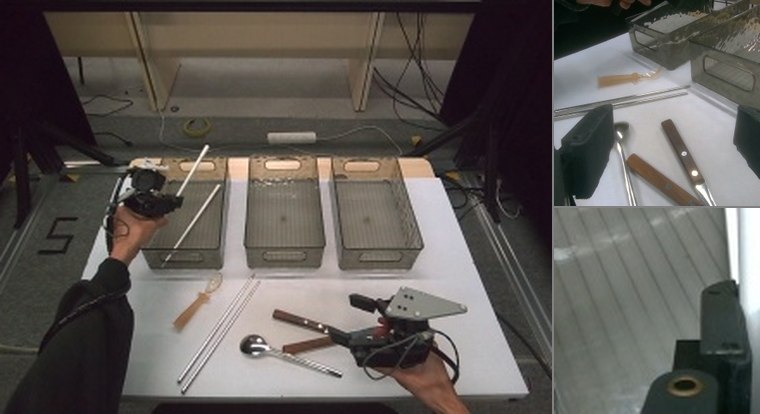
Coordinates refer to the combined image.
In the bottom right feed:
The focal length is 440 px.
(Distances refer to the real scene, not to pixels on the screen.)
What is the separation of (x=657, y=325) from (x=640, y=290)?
20 millimetres

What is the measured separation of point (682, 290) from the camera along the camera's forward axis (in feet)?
0.685

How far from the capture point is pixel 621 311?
208 millimetres

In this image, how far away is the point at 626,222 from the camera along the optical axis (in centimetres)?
22.8

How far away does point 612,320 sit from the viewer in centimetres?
20.6

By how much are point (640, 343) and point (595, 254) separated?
5.3 cm

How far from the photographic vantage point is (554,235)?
0.756 feet

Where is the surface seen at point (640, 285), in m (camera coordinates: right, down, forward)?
(-0.007, -0.013, 0.213)

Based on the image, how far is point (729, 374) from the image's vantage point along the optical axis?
0.077m

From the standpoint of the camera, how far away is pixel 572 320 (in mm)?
209

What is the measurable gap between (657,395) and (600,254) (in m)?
0.160

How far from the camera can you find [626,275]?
0.216 metres

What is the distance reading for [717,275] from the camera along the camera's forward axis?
0.210m

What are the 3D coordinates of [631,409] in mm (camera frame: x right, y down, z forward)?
(-10, 41, 189)

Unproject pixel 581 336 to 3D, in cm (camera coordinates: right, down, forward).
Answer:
(-3.4, 1.2, 20.5)
